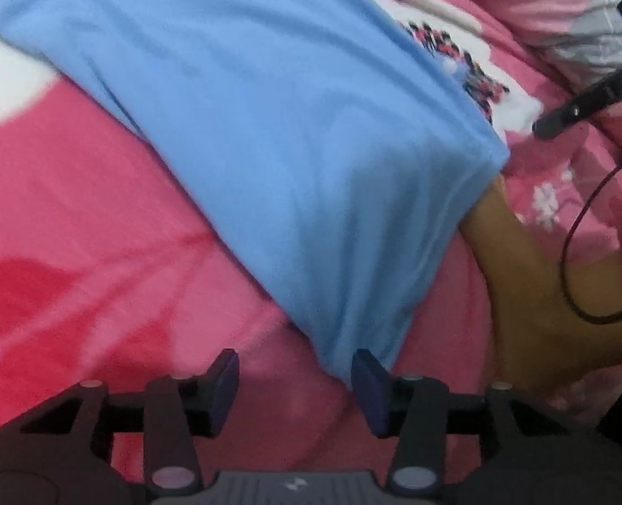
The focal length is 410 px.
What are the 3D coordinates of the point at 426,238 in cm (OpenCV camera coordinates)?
(6.9, -0.8, 23.6)

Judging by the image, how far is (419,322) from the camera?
252mm

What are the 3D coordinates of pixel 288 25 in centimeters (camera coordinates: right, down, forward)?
(-1.3, -13.9, 22.0)

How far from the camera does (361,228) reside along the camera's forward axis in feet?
0.671

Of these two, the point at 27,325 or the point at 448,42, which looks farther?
the point at 448,42

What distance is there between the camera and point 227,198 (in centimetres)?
17.4

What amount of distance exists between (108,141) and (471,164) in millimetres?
228

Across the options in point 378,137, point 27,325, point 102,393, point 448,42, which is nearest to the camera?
point 102,393

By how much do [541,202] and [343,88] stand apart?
0.723 feet

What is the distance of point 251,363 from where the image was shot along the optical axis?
0.175 metres

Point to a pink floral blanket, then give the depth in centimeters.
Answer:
(18, 272), 13.7 centimeters

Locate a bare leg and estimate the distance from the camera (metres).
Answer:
(527, 283), 0.285 metres

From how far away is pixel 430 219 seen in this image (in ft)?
0.785

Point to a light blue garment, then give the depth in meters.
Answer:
(237,108), 0.187 meters

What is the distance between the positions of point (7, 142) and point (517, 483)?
8.67 inches

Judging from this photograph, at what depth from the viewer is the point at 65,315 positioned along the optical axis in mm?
143

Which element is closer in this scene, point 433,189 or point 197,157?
point 197,157

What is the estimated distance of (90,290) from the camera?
0.495 feet

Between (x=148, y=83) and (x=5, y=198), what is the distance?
86mm

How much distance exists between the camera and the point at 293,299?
0.181 meters
